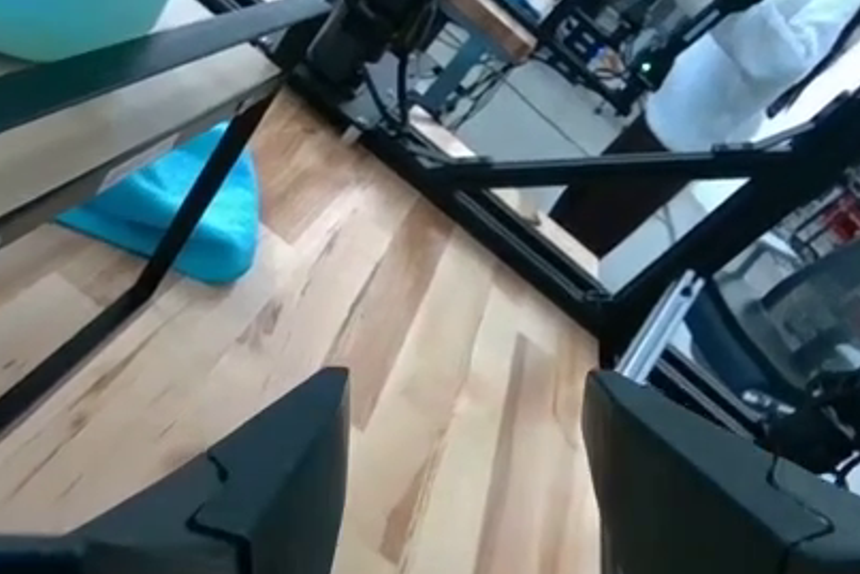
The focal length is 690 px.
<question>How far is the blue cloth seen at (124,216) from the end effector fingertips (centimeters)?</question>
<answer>31.7 cm.</answer>
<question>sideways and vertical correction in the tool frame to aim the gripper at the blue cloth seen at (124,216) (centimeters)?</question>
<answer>Left by 16.9 cm and down by 3.8 cm.</answer>
